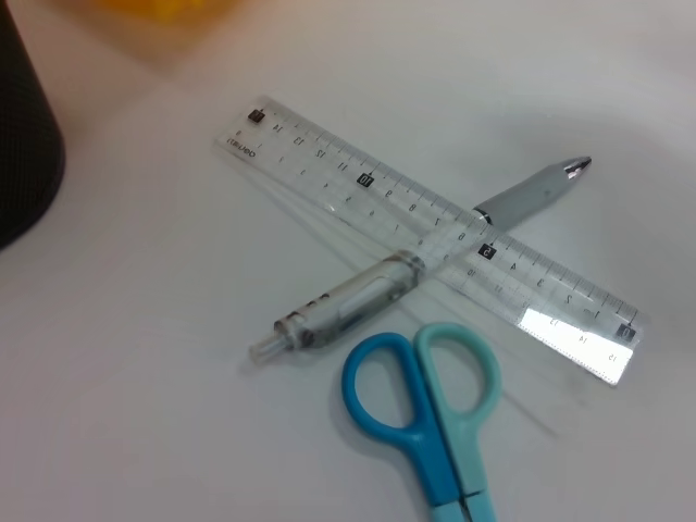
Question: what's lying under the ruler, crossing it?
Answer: a grey pen

Question: Need depth of the blue-handled scissors at (431,402) from the camera. [centimetres] Digits only.
Answer: 21.0

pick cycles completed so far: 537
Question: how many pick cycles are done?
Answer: 537 cycles

Question: distance camera the grey pen at (359,300)
[centimetres] Digits only.
Answer: 21.8

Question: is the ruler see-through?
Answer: yes, it's clear

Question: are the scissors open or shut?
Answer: shut

